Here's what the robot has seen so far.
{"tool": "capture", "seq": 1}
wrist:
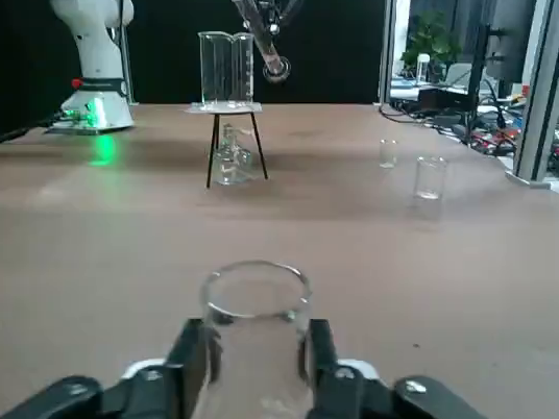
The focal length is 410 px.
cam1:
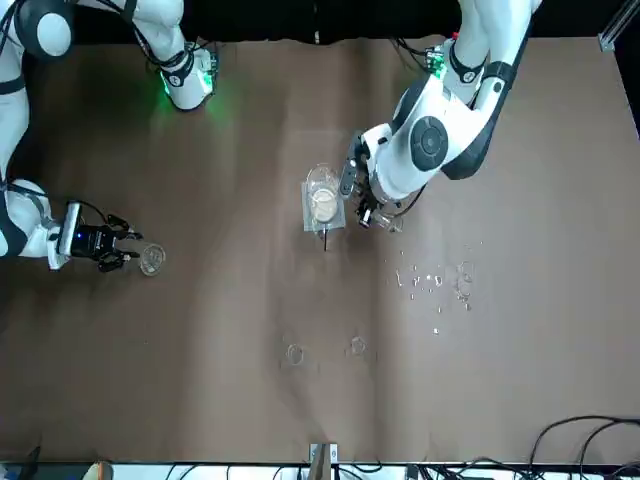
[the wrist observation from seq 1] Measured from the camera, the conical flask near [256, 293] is 15 centimeters away.
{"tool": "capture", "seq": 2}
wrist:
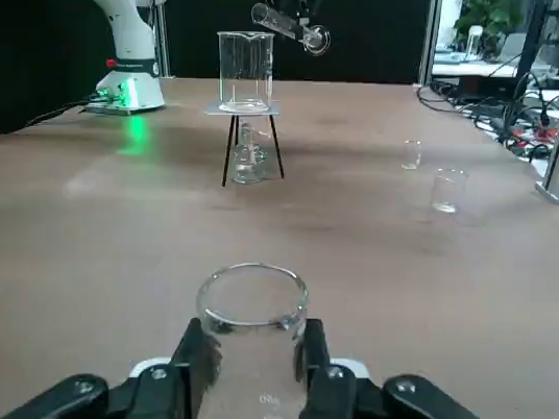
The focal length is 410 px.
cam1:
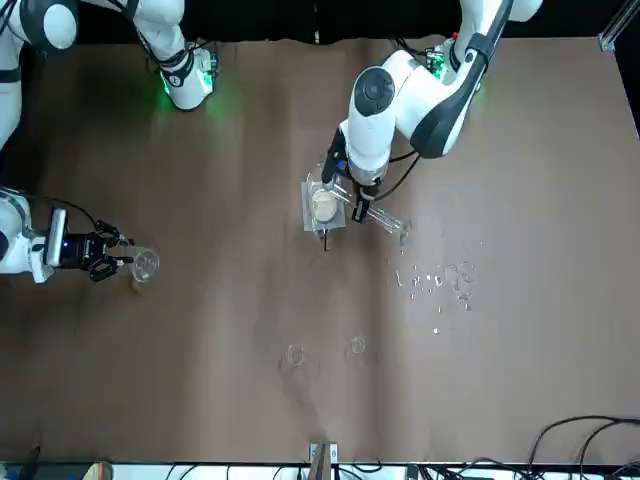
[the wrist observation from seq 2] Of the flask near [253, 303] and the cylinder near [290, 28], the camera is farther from the cylinder.
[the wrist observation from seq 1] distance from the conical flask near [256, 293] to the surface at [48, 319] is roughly 29 centimeters
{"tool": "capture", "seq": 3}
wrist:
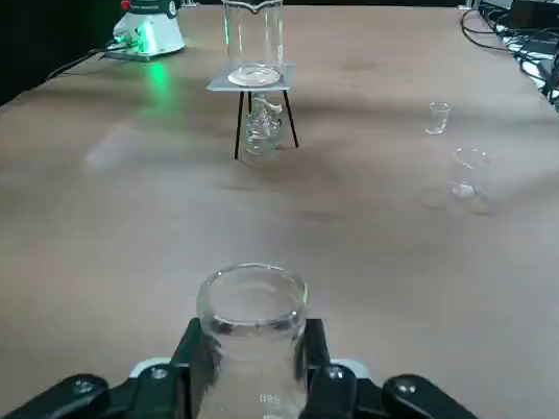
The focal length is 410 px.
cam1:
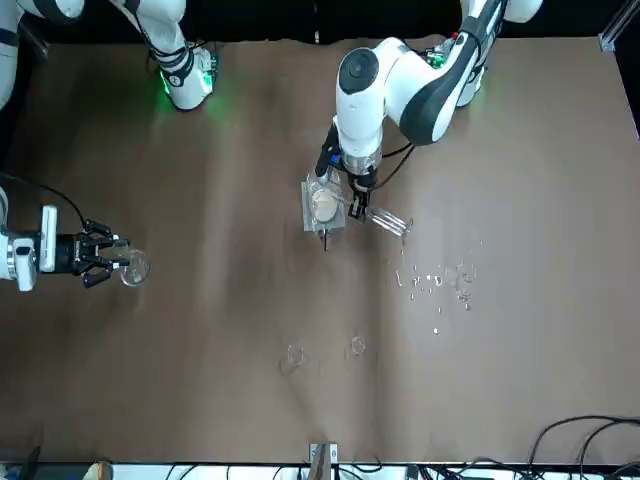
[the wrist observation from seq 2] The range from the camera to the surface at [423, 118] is 120 centimeters.
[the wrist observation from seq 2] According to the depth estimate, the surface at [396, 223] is 59 centimeters from the camera.
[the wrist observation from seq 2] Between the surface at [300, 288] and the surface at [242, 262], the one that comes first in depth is the surface at [300, 288].
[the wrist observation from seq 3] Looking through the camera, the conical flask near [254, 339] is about 13 centimeters away.
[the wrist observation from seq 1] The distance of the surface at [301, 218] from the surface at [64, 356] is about 34 centimeters.
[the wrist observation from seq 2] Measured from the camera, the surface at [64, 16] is 113 centimeters away.
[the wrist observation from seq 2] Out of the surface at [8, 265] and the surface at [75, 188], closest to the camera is the surface at [8, 265].
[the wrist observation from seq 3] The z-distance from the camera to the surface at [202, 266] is 50 centimeters.
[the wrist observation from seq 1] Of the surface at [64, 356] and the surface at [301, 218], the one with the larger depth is the surface at [301, 218].
